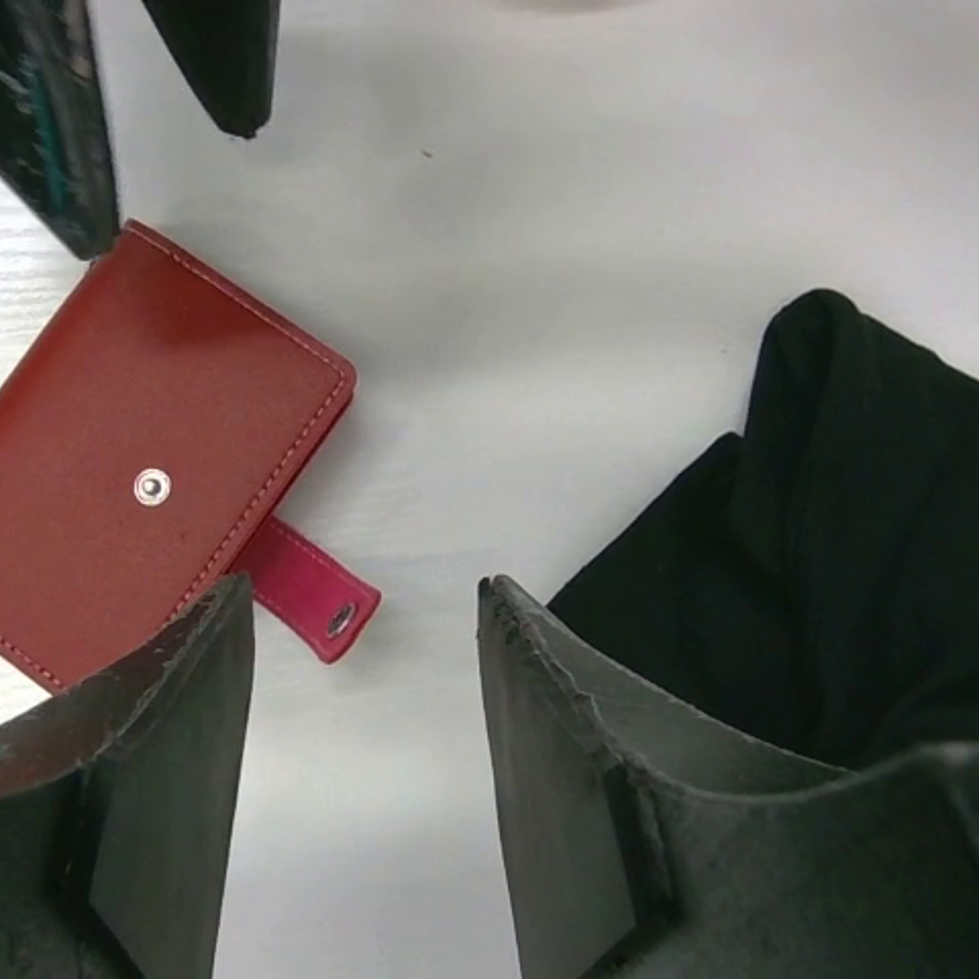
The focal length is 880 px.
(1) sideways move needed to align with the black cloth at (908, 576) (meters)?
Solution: right 0.137
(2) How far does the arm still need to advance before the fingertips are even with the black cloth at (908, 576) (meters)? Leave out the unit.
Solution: 0.042
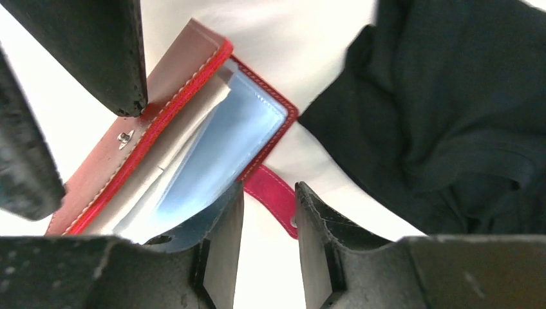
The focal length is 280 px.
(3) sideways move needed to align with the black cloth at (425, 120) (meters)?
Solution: right 0.092
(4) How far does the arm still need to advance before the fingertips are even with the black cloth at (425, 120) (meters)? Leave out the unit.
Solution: 0.037
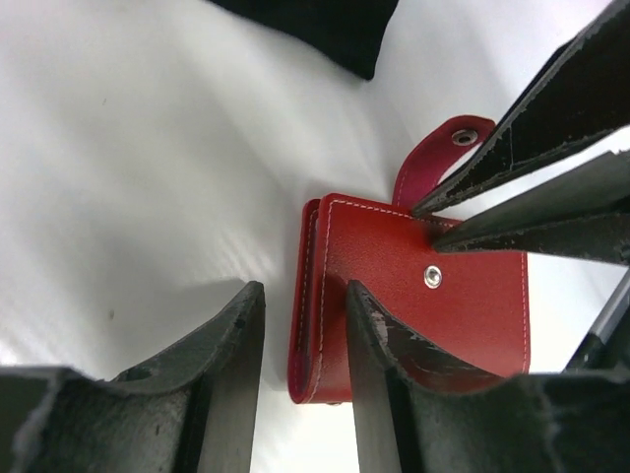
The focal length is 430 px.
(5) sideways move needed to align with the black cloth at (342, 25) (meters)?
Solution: right 0.015
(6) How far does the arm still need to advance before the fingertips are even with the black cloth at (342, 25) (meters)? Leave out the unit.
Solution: 0.093
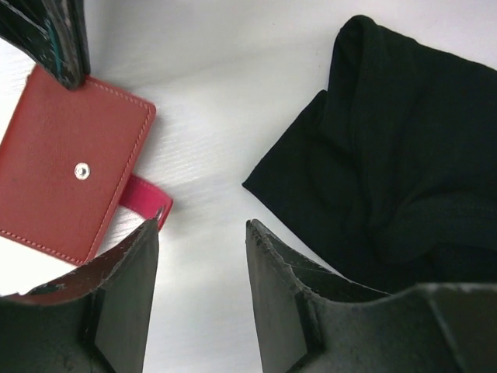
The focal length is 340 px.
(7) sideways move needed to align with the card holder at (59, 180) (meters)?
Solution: left 0.080
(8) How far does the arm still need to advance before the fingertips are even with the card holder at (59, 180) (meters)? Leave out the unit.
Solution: 0.041
